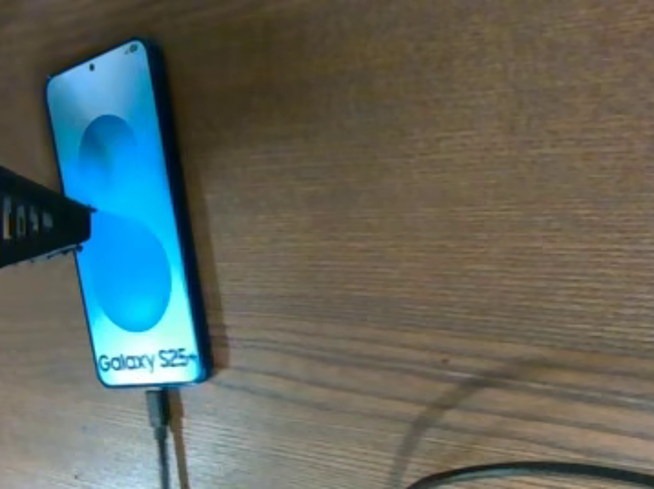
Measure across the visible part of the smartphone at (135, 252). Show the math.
Real size: about 15.8 cm
Opposite edges: (99, 55), (160, 385)
Apparent size = sqrt((160 - 99)^2 + (385 - 55)^2) = 336 px
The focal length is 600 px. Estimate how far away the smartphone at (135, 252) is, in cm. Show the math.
Distance = focal length * real size / apparent size = 600 * 15.8 / 336 = 28.2 cm
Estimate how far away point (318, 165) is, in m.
0.242
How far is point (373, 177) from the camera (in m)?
0.232
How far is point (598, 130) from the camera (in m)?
0.193
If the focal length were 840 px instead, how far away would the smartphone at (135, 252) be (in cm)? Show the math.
Distance = focal length * real size / apparent size = 840 * 15.8 / 336 = 39.5 cm
